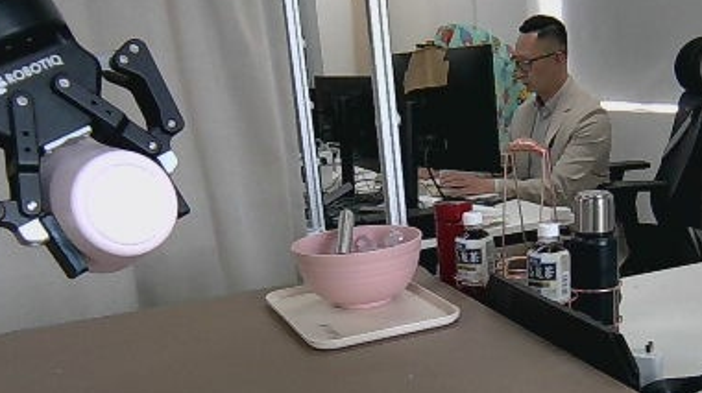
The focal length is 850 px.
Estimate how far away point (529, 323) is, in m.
1.129
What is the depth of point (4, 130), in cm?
46.1
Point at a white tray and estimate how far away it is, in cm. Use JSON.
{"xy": [327, 325], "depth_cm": 119.7}
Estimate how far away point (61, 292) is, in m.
1.846
